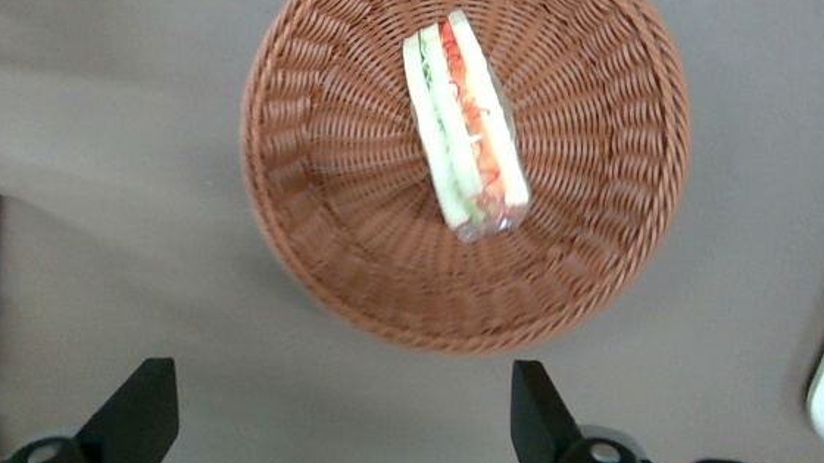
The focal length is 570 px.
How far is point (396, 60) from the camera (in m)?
0.41
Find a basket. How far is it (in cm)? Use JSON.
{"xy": [579, 46], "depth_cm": 39.4}
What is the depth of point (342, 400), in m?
0.48
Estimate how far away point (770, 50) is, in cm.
39.9
